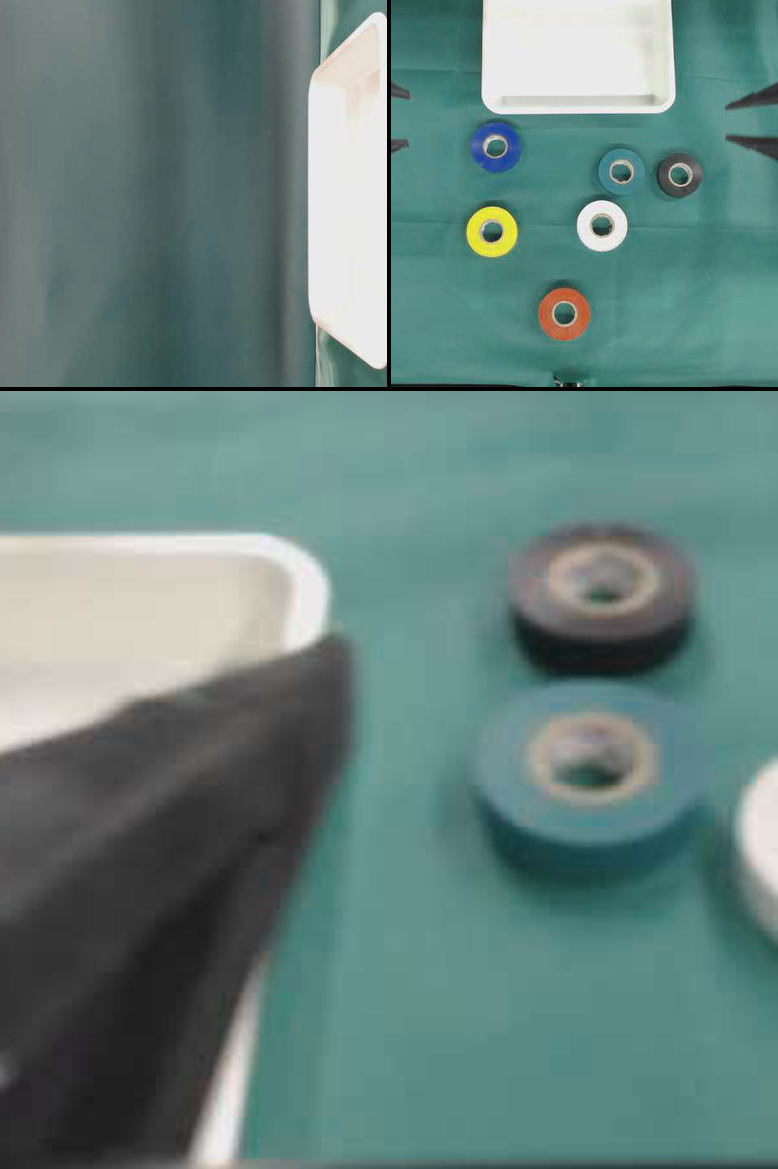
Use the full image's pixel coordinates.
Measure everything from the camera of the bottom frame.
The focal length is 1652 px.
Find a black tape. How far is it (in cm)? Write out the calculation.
Pixel: (540, 602)
Opposite edges: (508, 599), (694, 599)
Size in the image = 694 − 508 = 186 px
Physical size ≈ 6.4 cm
Depth = focal length × physical size / size in the image = 1652 × 6.4 / 186 = 56.8 cm
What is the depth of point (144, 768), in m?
0.12
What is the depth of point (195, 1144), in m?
0.12
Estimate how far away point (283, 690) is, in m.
0.14
